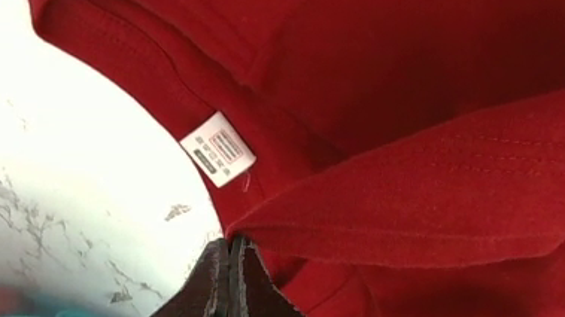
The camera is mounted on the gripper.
Input: What's nearer the camera in this picture, the white label or the red cloth located at x=442, y=14?
Output: red cloth
Input: I'm curious how wide the white label is. Answer in mm. Number only.
Output: 22
